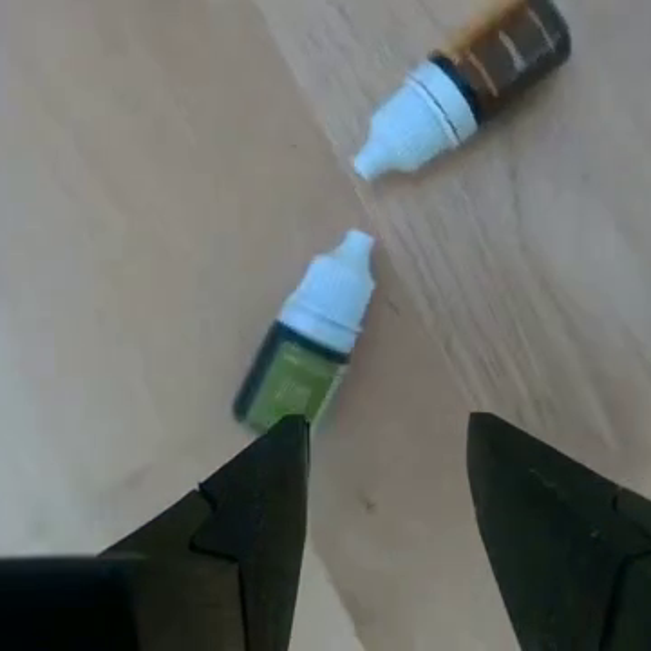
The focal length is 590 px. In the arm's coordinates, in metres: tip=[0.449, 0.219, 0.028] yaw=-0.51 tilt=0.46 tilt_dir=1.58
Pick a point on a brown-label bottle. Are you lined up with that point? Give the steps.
Brown-label bottle: pixel (509, 47)
Going straight down, the gripper lands at: (402, 419)
Offset right in the image ≈ 0.025 m
Offset up in the image ≈ 0.075 m
Image right, in the arm's axes = (cos(yaw), sin(yaw)) = (cos(-0.51), sin(-0.51)) = (0.873, -0.488)
Image up, in the arm's axes = (-sin(yaw), cos(yaw)) = (0.488, 0.873)
Move = offset right × image right + offset up × image up = 0.025 × (0.873, -0.488) + 0.075 × (0.488, 0.873) = (0.058, 0.053) m
New position = tip + move = (0.449, 0.219) + (0.058, 0.053) = (0.507, 0.272) m
Length of the move = √(0.058² + 0.053²) = 0.079 m
Lined up (within 0.02 m)? 0.079 ≥ 0.02, so no
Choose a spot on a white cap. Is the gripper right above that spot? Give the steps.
White cap: pixel (322, 310)
Going straight down, the gripper lands at: (402, 419)
Offset right in the image ≈ -0.015 m
Offset up in the image ≈ 0.024 m
Image right, in the arm's axes = (cos(yaw), sin(yaw)) = (cos(-0.51), sin(-0.51)) = (0.873, -0.488)
Image up, in the arm's axes = (-sin(yaw), cos(yaw)) = (0.488, 0.873)
Move = offset right × image right + offset up × image up = -0.015 × (0.873, -0.488) + 0.024 × (0.488, 0.873) = (-0.001, 0.028) m
New position = tip + move = (0.449, 0.219) + (-0.001, 0.028) = (0.448, 0.247) m
Length of the move = √((-0.001)² + 0.028²) = 0.028 m
Lined up (within 0.02 m)? 0.028 ≥ 0.02, so no
